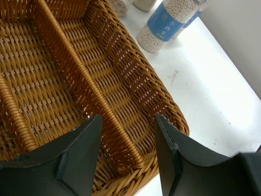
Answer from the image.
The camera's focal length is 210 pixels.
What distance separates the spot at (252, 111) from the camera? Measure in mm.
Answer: 540 mm.
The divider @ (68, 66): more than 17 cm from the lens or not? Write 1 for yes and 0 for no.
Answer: 1
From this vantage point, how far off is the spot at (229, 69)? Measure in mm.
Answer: 589 mm.
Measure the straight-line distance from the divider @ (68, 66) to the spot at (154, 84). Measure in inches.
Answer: 4.7 in.
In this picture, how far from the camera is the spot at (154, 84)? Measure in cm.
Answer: 29.6 cm.
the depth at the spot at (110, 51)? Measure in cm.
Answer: 33.6 cm.
